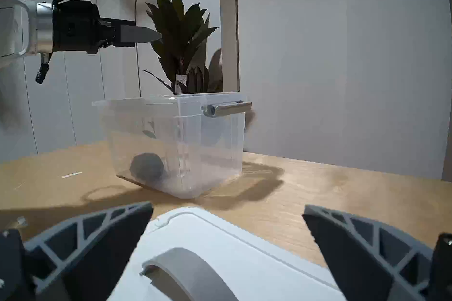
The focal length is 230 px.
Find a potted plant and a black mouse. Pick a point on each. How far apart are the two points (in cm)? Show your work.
Potted plant: at (181, 34), depth ≈ 146.4 cm
Black mouse: at (147, 166), depth ≈ 40.7 cm
Difference in the image plane ≈ 73.0 cm
Depth difference = 146.4 − 40.7 = 105.7 cm
Total distance = √(difference in the image plane² + depth difference²) = √(73.0² + 105.7²) = 128.5 cm
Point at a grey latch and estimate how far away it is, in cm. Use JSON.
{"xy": [228, 108], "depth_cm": 35.4}
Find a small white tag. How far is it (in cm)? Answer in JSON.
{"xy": [183, 81], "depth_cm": 158.1}
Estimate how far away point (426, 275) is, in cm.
5.1
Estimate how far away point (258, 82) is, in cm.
171.0
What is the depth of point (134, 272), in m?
0.205
